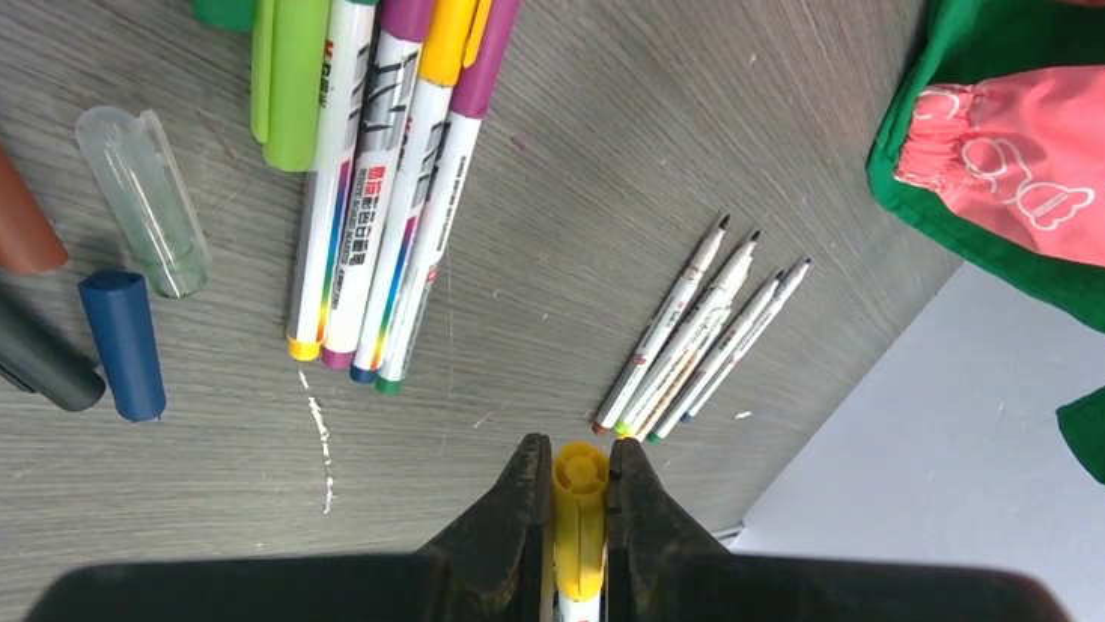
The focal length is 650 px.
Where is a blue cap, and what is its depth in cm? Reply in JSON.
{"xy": [113, 289], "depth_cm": 14.0}
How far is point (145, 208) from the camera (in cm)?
13.8
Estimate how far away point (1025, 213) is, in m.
0.348
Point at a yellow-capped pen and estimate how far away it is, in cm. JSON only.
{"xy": [578, 482], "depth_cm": 11.3}
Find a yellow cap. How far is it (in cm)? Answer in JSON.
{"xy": [450, 48], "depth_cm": 15.8}
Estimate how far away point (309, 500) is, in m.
0.248
